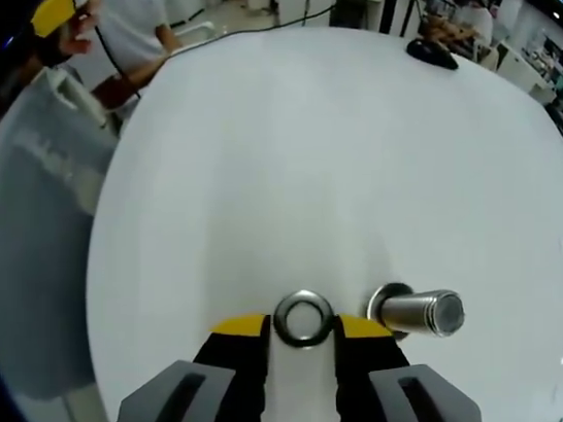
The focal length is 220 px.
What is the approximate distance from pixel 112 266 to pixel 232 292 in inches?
4.44

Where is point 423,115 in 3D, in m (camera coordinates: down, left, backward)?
(-0.105, -0.149, -0.182)

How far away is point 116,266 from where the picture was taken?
139 millimetres

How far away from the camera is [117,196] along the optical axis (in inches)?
6.58

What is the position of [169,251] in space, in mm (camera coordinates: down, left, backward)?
(28, 81, -141)

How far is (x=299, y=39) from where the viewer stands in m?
0.264

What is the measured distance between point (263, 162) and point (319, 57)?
190mm

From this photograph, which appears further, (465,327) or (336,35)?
(336,35)

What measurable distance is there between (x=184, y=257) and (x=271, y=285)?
64mm

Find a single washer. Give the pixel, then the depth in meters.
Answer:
(304, 318), 0.118 meters

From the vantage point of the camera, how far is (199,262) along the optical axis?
0.449 ft

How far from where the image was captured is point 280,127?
0.180 m

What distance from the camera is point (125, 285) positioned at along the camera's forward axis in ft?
0.435

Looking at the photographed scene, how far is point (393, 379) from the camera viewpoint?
4.6 centimetres

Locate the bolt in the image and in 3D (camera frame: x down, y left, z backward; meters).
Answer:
(418, 312), at (0.039, -0.053, -0.066)

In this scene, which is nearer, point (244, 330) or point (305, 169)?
point (244, 330)

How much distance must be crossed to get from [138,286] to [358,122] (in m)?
0.227

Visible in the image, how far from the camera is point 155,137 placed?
19.2 centimetres

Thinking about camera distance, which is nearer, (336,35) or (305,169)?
(305,169)
